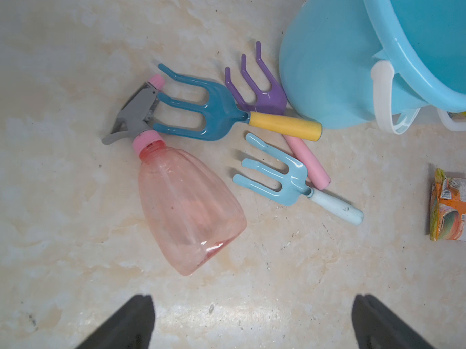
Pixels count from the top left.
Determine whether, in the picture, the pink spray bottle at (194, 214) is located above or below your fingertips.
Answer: Above.
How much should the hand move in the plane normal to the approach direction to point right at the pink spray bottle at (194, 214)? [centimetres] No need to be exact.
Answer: 4 cm left, 3 cm down.
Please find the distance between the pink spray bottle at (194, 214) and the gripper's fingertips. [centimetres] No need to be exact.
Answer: Approx. 11 cm.
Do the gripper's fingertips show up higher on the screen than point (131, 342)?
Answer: Yes.
